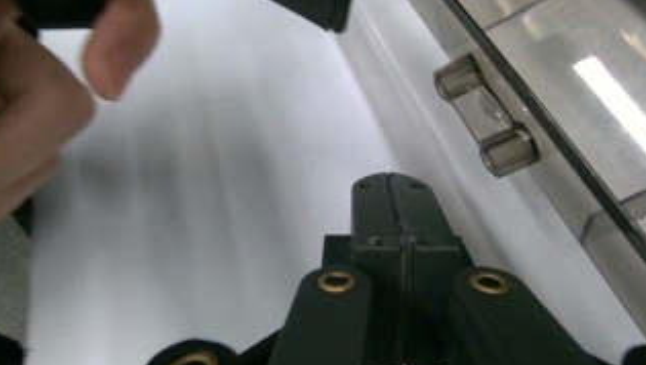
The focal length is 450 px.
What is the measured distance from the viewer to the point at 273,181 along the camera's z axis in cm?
17.2

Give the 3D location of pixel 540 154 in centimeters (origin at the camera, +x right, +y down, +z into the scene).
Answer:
(5.0, -0.6, 10.0)

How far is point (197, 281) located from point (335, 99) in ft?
0.290

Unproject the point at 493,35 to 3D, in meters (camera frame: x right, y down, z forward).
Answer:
(0.069, -0.060, 0.177)

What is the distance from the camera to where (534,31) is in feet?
0.564

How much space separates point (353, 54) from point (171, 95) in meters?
0.088

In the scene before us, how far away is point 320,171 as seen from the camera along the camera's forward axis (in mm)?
169

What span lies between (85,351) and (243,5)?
172 mm

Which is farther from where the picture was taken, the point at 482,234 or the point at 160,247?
the point at 160,247

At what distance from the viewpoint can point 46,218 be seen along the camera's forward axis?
0.642ft

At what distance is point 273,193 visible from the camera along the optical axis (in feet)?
0.556

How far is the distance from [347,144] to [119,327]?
10.5cm

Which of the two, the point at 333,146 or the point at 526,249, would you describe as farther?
the point at 333,146

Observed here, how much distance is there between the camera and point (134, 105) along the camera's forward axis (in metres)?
0.216

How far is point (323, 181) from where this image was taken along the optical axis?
6.54 inches

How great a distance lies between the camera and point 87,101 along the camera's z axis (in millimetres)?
135

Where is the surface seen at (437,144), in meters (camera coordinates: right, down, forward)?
(0.042, -0.014, 0.160)

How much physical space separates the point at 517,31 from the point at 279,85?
10.1 centimetres

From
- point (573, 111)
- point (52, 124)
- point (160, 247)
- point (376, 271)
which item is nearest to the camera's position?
point (376, 271)

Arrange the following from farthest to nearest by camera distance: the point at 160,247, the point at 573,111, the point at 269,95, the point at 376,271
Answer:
the point at 269,95
the point at 160,247
the point at 573,111
the point at 376,271

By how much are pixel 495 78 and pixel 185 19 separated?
18.8 centimetres

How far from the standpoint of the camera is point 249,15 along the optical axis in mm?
226
